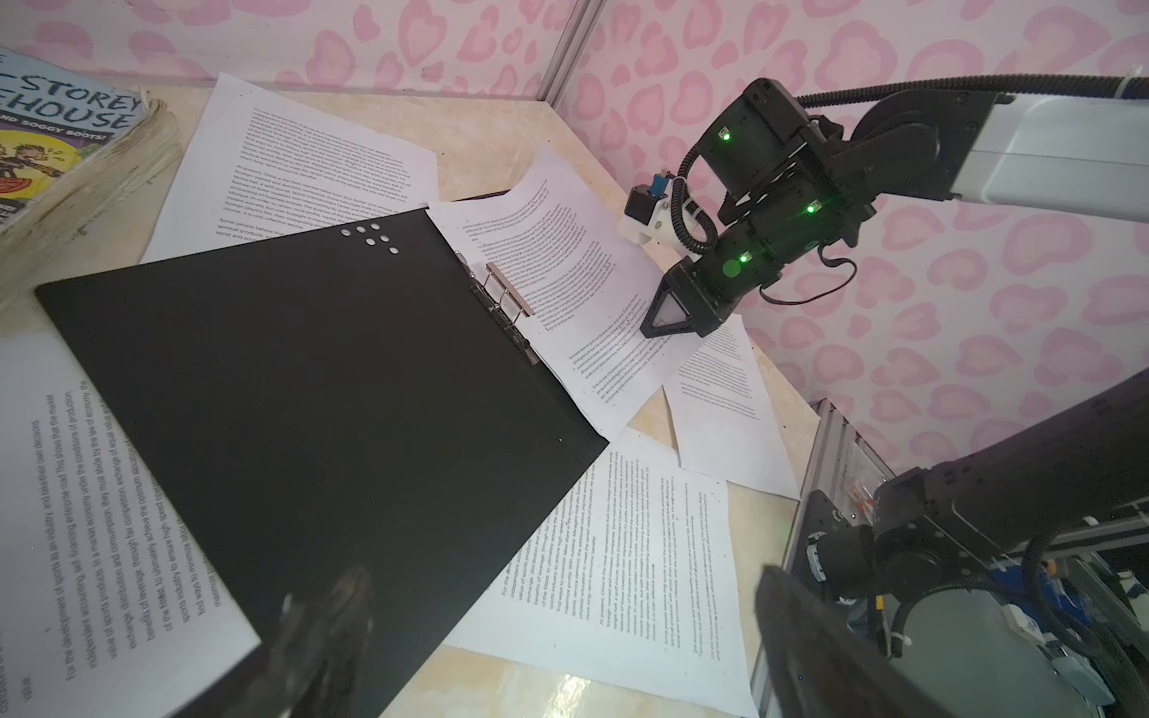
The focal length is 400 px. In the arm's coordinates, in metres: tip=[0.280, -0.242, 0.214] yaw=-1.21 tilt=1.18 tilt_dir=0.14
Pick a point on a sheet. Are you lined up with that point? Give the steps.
Sheet: pixel (612, 602)
Where the gripper would land, going straight down: (388, 656)
Offset right in the image ≈ 0.163 m
Offset up in the image ≈ 0.037 m
Image right, in the arm's axes = (cos(yaw), sin(yaw)) = (cos(-1.21), sin(-1.21)) = (0.353, -0.936)
Image up, in the arm's axes = (-sin(yaw), cos(yaw)) = (0.936, 0.353)
Move = offset right · image right + offset up · image up = 0.163 · (0.353, -0.936) + 0.037 · (0.936, 0.353) = (0.092, -0.140) m
New position = tip + move = (0.280, -0.242) + (0.092, -0.140) = (0.372, -0.382) m
Length of the move = √(0.092² + (-0.140)²) = 0.168 m
Lined up (within 0.02 m)? 0.168 ≥ 0.02, so no
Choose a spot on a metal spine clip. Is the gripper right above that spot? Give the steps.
Metal spine clip: pixel (488, 300)
Where the gripper would land, going straight down: (388, 656)
Offset right in the image ≈ 0.028 m
Offset up in the image ≈ 0.281 m
Image right, in the arm's axes = (cos(yaw), sin(yaw)) = (cos(-1.21), sin(-1.21)) = (0.353, -0.936)
Image up, in the arm's axes = (-sin(yaw), cos(yaw)) = (0.936, 0.353)
Move = offset right · image right + offset up · image up = 0.028 · (0.353, -0.936) + 0.281 · (0.936, 0.353) = (0.273, 0.073) m
New position = tip + move = (0.280, -0.242) + (0.273, 0.073) = (0.553, -0.169) m
Length of the move = √(0.273² + 0.073²) = 0.283 m
Lined up (within 0.02 m)? 0.283 ≥ 0.02, so no
